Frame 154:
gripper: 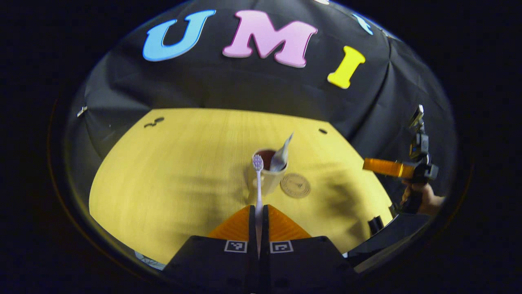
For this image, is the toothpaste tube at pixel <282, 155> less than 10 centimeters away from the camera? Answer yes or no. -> No
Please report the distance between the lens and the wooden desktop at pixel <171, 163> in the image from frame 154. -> 31.4 centimeters
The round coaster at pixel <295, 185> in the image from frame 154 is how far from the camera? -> 33.7 centimeters
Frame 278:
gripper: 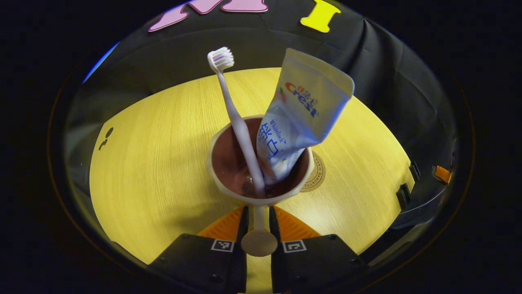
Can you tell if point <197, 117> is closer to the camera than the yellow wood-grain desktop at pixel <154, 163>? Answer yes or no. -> No
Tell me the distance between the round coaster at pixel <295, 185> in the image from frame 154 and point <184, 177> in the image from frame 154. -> 29.8 centimeters
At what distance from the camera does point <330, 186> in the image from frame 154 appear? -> 34.8 centimeters
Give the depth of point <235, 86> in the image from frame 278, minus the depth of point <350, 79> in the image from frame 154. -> -12.7 centimeters
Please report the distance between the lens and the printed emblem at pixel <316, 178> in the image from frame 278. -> 21.2 centimeters
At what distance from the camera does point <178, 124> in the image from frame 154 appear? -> 46.6 centimeters
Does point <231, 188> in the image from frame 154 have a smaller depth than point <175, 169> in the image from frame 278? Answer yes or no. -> No
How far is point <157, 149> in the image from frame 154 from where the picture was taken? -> 33.8 centimeters
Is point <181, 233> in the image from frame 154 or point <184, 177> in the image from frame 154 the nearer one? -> Point <181, 233> in the image from frame 154
